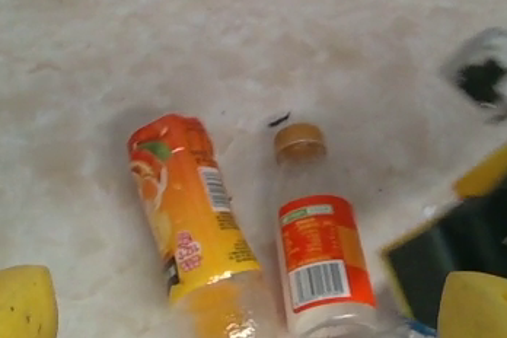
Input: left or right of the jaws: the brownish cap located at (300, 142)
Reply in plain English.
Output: In this image, the brownish cap located at (300, 142) sits on the gripper's right.
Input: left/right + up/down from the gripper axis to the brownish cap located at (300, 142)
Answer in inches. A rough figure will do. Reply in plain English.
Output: The alignment correction needed for the brownish cap located at (300, 142) in the gripper's own frame is 2 inches to the right and 6 inches down.
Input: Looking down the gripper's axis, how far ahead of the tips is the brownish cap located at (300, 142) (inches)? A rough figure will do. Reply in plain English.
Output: Ignoring sideways offset, the brownish cap located at (300, 142) is ahead of the fingertips along the gripper's pointing direction by 12 inches.
